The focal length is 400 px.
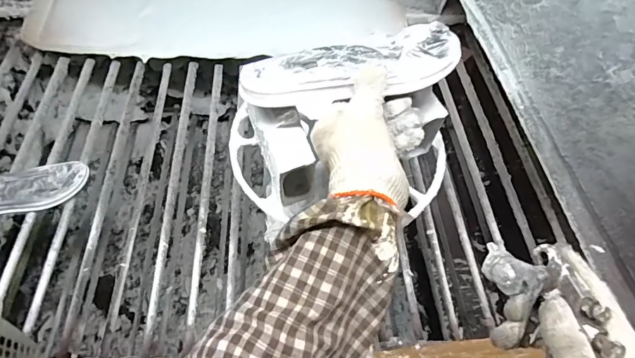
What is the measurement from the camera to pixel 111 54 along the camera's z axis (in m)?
1.002

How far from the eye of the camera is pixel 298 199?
463 mm

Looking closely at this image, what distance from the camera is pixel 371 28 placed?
1.083 meters

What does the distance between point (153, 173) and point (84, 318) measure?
0.485 meters

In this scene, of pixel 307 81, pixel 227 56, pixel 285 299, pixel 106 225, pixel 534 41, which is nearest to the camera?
pixel 285 299

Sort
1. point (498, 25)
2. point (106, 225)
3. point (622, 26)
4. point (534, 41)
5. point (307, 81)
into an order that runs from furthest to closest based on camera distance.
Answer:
point (106, 225) > point (498, 25) > point (534, 41) > point (622, 26) > point (307, 81)

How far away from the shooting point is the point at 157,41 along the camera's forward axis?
103.3 cm

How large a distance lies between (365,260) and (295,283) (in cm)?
6.1

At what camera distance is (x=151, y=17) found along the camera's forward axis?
3.498ft

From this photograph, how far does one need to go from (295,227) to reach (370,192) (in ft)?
0.219

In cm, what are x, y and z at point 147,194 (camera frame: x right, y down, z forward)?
(-56.6, 5.0, 132.8)

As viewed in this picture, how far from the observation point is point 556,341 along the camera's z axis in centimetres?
29.9

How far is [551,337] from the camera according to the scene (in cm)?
30.1

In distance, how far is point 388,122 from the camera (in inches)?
15.99

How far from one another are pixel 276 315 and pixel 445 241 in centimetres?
96.9

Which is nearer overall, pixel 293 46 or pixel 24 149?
pixel 24 149

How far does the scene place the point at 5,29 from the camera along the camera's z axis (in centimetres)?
111.1

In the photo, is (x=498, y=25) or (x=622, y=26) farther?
(x=498, y=25)

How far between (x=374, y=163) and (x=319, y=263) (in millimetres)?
93

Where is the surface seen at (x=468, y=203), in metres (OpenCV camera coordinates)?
(0.458, 0.074, 1.211)

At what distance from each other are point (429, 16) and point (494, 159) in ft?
1.546

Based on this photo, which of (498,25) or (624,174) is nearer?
(624,174)

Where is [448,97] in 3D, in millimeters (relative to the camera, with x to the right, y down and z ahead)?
(334, -207, 1017)
